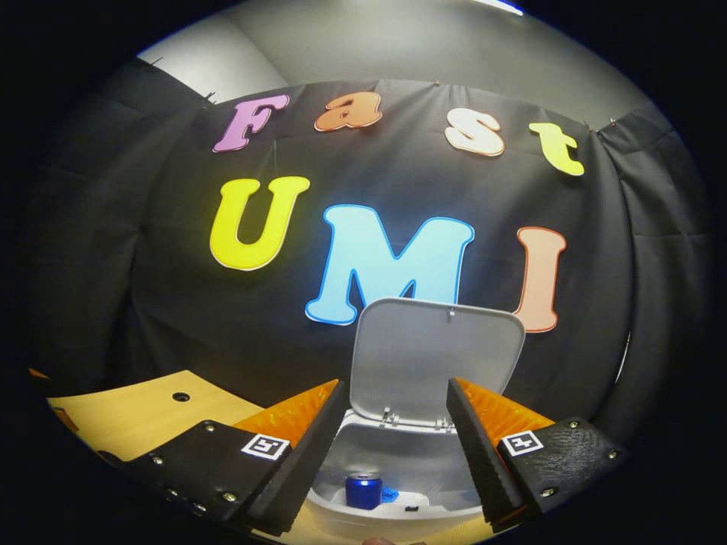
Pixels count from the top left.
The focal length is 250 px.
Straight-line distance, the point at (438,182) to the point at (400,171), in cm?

9.3 centimeters.

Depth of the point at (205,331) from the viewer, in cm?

54.9 centimeters.

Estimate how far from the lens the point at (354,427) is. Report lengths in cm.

23.1 centimeters.

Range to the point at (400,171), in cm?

51.7 centimeters.

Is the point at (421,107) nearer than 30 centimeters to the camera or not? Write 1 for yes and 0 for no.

0

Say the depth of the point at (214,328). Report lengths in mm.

544 millimeters.

